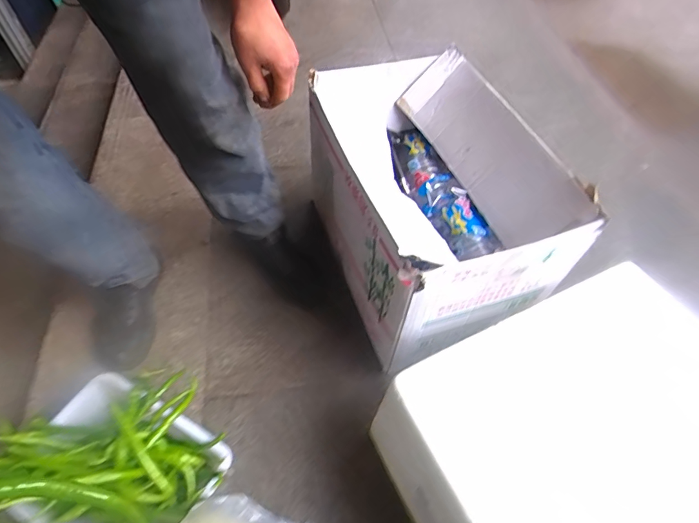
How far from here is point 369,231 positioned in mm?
628

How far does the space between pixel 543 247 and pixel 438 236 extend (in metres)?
0.17

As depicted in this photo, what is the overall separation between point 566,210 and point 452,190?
20.8 cm

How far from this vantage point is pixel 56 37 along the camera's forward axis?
1810 mm

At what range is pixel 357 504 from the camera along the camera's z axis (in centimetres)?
68.0

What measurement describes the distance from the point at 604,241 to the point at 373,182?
0.81 m

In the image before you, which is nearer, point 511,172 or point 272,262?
point 511,172

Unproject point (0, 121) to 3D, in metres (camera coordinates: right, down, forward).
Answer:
(-0.390, -0.157, 0.469)

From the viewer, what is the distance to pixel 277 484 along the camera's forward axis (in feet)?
2.29

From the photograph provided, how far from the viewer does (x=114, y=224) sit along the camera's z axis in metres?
0.68

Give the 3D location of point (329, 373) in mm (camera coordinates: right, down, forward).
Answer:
(-38, 215, 806)

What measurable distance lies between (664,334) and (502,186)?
0.35 metres

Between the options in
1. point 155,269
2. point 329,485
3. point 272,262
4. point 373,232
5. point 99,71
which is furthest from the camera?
point 99,71

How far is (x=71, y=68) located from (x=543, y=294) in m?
1.71

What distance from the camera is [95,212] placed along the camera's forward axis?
0.63 m

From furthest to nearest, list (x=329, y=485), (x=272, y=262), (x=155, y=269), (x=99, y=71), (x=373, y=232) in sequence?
1. (x=99, y=71)
2. (x=272, y=262)
3. (x=155, y=269)
4. (x=329, y=485)
5. (x=373, y=232)

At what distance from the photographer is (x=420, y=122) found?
87.9 centimetres

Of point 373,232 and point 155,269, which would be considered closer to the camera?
point 373,232

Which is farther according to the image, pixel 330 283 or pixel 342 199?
pixel 330 283

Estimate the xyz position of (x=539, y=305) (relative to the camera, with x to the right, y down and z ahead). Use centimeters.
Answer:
(29.2, 6.8, 64.3)

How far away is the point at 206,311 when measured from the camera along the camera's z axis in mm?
854

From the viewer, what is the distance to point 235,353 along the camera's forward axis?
2.672ft

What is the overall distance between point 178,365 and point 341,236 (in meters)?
0.39
